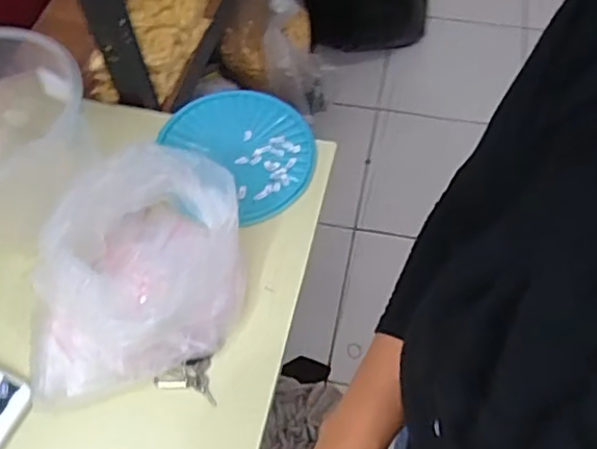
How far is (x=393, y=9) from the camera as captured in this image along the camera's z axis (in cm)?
186.9

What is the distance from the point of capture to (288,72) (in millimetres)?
1468

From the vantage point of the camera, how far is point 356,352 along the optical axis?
1.471 m

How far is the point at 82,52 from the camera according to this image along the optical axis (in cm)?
115.8

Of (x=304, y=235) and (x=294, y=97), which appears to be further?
(x=294, y=97)

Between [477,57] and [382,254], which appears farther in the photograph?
[477,57]

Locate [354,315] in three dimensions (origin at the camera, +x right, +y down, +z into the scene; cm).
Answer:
(13.4, 21.8, 153.3)

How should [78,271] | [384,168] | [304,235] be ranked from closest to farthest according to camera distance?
[78,271] < [304,235] < [384,168]

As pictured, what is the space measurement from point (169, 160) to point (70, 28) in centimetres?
54.7

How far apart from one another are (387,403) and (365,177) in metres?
1.306

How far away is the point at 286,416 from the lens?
1.365 m

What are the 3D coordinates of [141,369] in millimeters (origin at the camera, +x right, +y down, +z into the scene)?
(-167, 154, 678)

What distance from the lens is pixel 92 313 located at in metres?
0.641

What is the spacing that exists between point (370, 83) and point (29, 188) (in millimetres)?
1200

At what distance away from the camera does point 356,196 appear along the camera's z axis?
66.38 inches

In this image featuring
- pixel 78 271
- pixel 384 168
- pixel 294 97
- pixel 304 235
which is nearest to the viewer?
pixel 78 271

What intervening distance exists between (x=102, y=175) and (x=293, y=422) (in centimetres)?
85.7

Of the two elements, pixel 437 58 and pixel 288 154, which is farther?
pixel 437 58

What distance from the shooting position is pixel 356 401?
451 mm

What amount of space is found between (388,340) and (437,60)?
156.7 cm

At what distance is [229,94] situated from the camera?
34.22 inches

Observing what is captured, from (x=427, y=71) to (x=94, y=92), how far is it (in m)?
1.156

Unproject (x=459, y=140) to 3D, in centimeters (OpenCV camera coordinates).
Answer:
(45.2, -23.7, 178.4)
